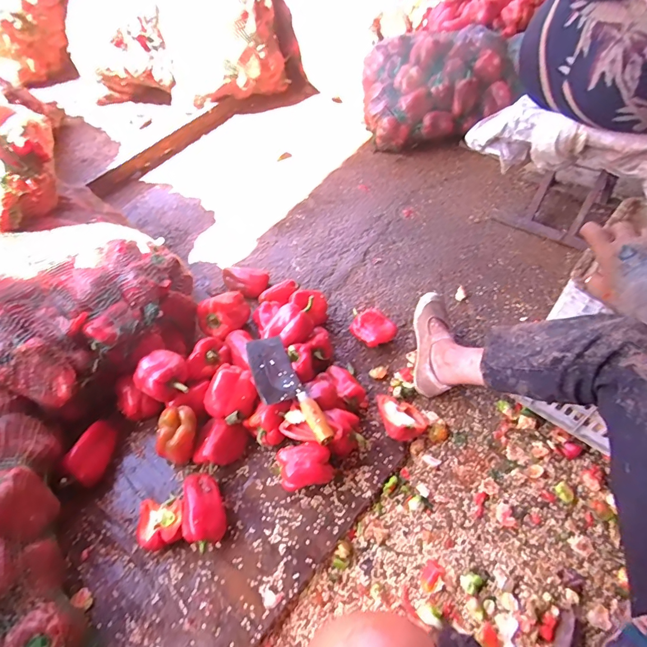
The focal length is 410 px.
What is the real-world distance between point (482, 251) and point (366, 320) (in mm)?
455

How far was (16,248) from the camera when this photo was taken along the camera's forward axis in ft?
2.853

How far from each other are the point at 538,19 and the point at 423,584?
117.9 cm

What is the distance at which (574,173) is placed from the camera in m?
1.272

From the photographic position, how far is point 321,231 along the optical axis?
1252mm

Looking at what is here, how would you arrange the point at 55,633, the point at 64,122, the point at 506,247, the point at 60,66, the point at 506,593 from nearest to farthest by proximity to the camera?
1. the point at 55,633
2. the point at 506,593
3. the point at 506,247
4. the point at 64,122
5. the point at 60,66

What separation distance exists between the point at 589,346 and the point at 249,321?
2.346ft

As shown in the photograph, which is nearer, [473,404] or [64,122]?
[473,404]

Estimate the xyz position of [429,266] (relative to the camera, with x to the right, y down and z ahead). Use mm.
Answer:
(296, -160, 1140)

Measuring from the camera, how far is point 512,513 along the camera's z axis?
721 millimetres

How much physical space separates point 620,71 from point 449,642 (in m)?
1.019

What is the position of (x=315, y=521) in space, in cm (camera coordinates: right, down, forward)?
(-1.3, 34.7, 71.4)

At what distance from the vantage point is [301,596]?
655 millimetres

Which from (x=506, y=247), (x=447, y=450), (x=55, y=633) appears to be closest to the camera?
(x=55, y=633)

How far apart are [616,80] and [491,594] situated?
0.979 meters

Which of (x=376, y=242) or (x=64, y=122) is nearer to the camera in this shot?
(x=376, y=242)

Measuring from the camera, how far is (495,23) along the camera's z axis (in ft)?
5.201

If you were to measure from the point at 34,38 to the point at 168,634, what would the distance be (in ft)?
8.149

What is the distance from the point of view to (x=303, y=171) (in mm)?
1510

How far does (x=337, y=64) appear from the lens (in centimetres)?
169.8

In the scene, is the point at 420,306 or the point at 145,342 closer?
the point at 145,342

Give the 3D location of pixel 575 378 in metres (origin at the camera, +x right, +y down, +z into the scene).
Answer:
(0.347, 0.076, 0.563)

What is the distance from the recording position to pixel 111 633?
2.058 ft
